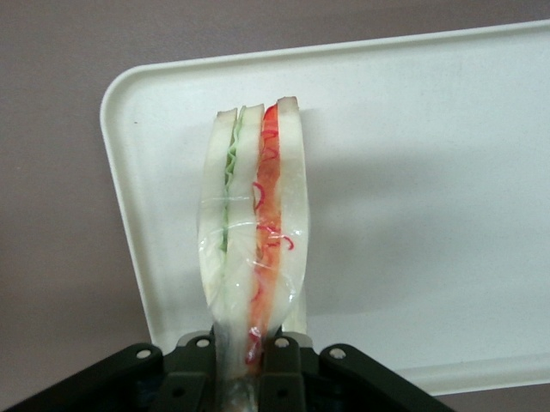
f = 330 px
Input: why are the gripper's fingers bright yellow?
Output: they're not, they're black.
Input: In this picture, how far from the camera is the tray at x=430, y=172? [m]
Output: 0.234 meters
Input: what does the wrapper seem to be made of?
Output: it looks like thin clear plastic.
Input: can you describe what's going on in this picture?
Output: a black gripper is holding a wrapped sandwich with white bread and green and red fillings. it's over a white tray with rounded corners, which sits on a plain brownish-grey surface.
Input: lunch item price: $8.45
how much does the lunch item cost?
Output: it's $8.45
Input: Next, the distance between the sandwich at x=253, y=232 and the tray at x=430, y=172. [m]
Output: 0.161 meters
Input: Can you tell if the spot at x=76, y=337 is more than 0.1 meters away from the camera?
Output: yes
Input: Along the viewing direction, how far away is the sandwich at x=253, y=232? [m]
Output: 0.130 meters
